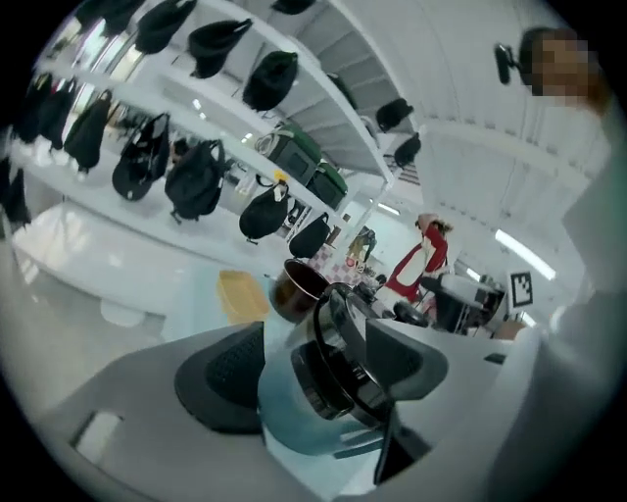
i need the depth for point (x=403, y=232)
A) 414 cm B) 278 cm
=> A
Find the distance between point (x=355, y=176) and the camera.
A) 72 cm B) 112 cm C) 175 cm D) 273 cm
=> B
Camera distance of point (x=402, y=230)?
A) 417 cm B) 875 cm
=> A
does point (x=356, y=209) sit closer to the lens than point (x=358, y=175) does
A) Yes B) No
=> B
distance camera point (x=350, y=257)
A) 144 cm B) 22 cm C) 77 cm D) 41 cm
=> A
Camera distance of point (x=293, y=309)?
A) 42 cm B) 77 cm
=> A
